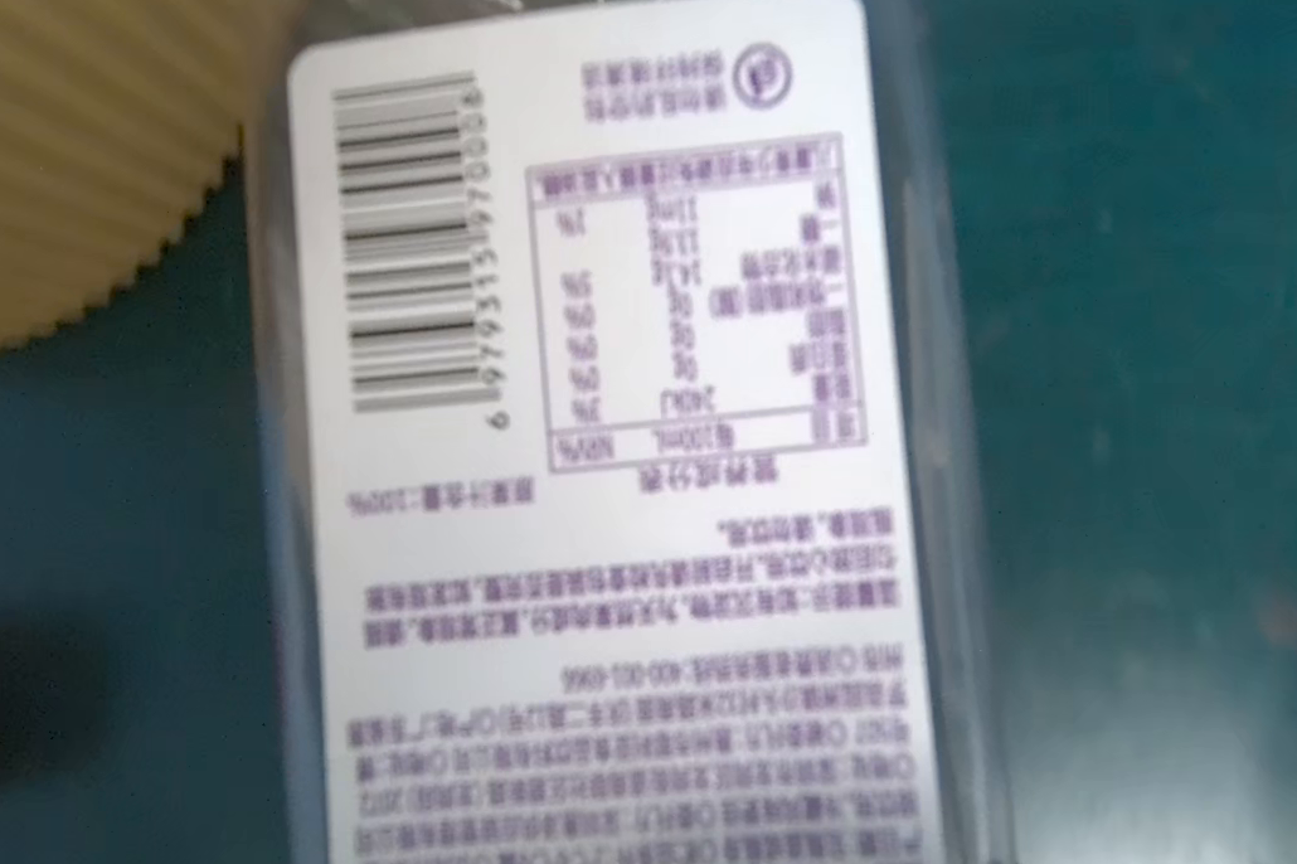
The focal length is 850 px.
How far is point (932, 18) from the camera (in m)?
0.11
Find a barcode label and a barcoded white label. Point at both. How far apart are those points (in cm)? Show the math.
Barcode label: at (406, 129), depth ≈ 6.9 cm
Barcoded white label: at (640, 853), depth ≈ 6.6 cm
Gap in the image plane ≈ 5.7 cm
Depth gap = 6.9 - 6.6 = 0.3 cm
Distance = √(gap in the image plane² + depth gap²) = √(5.7² + 0.3²) = 5.7 cm
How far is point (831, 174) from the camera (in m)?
0.07
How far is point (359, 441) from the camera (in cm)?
6.9
